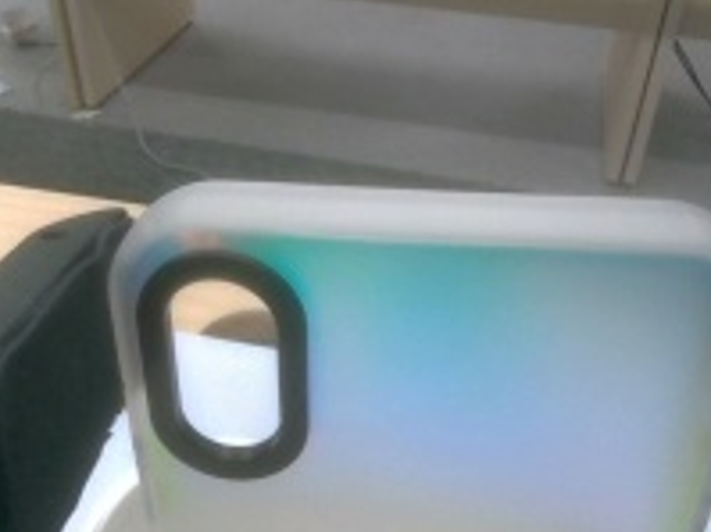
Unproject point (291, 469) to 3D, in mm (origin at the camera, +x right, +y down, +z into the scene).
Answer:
(-7, 22, 87)

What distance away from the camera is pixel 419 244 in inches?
2.88

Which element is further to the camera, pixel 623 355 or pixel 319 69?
pixel 319 69

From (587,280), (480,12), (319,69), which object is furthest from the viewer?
(319,69)

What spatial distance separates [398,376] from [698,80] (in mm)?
1843

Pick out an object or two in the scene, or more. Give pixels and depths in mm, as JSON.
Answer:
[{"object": "phone case", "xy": [441, 398], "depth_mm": 82}]

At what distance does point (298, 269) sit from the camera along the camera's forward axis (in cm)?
7.5

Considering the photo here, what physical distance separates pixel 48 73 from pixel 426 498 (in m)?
2.010

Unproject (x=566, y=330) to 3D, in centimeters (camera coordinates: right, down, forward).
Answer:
(2.1, 0.6, 7.7)

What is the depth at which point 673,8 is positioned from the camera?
1338 millimetres

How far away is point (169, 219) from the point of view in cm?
7.4

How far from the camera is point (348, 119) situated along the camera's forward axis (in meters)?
1.746

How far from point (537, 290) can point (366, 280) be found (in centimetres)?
1.6

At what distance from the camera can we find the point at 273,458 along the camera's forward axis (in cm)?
8.6

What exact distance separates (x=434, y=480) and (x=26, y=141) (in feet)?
5.664

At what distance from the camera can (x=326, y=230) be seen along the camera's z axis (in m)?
0.073

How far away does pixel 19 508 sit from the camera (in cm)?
7.3

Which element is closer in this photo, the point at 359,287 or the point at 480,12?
the point at 359,287
